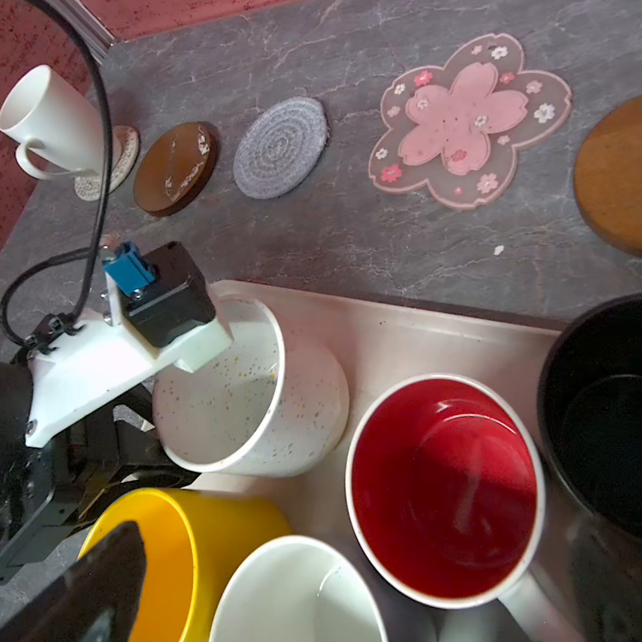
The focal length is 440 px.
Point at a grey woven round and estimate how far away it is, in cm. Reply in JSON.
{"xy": [287, 136], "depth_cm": 42.3}
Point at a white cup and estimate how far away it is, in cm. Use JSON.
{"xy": [52, 125], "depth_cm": 46.6}
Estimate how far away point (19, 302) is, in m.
0.54
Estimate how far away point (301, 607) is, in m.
0.25
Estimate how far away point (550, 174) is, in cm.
30.1
